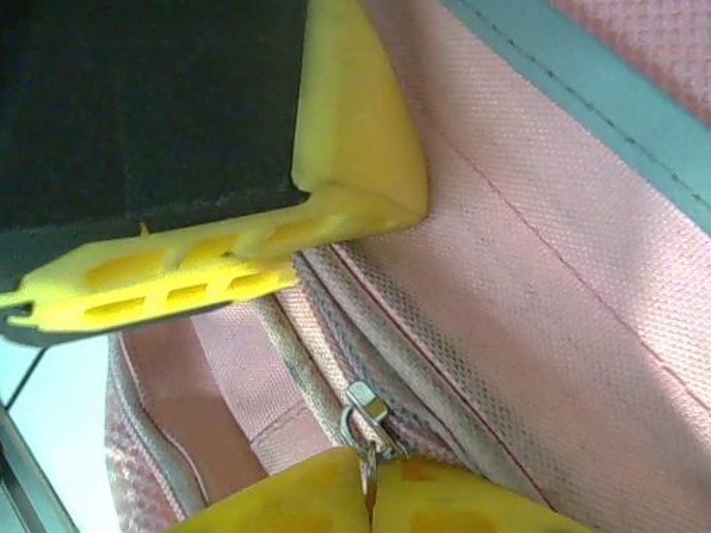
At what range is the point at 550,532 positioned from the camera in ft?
0.21

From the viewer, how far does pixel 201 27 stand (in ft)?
0.20

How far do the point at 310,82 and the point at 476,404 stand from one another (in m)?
0.05

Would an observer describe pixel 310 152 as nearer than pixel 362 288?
Yes

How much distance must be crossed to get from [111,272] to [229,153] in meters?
0.02

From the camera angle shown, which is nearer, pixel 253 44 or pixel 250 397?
pixel 253 44

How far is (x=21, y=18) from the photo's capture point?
0.05m

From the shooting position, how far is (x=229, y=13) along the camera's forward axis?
0.207 feet

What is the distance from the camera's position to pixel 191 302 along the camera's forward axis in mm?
91

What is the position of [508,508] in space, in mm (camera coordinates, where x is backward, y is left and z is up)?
(-68, -19, -30)

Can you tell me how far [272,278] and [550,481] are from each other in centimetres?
5.4

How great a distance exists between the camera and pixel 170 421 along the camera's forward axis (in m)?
0.12

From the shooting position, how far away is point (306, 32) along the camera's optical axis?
7.0 centimetres

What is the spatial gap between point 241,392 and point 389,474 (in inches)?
1.93

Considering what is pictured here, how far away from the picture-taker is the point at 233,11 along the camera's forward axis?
6.4 cm

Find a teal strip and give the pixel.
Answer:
(610, 115)

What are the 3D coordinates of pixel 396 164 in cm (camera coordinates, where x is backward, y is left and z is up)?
(-8.2, -0.6, 1.5)

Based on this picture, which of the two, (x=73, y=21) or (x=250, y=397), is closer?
(x=73, y=21)
